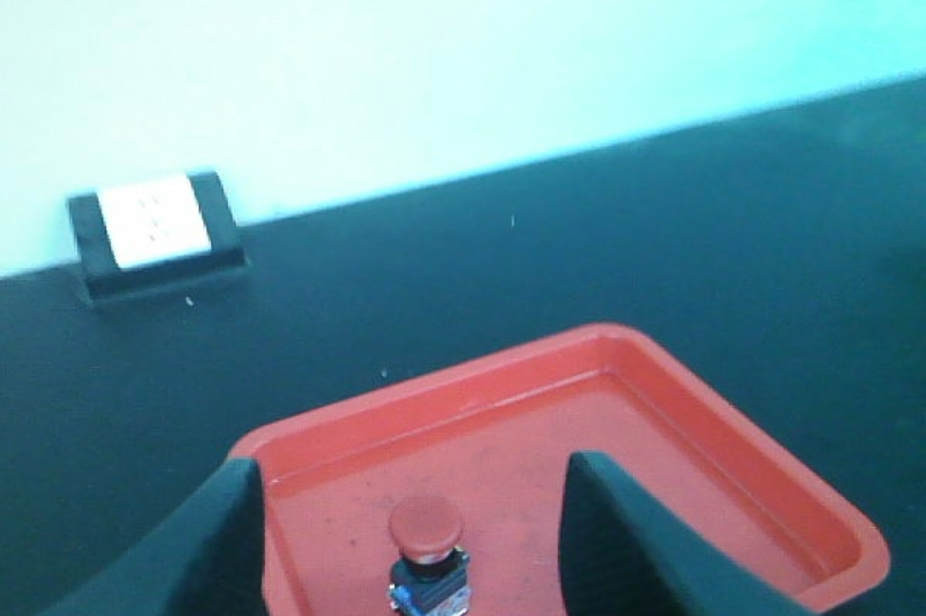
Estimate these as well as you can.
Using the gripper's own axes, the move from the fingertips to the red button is 7 mm right, 170 mm down and 221 mm forward.
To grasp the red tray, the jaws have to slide right.
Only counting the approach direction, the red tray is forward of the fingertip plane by 378 mm.
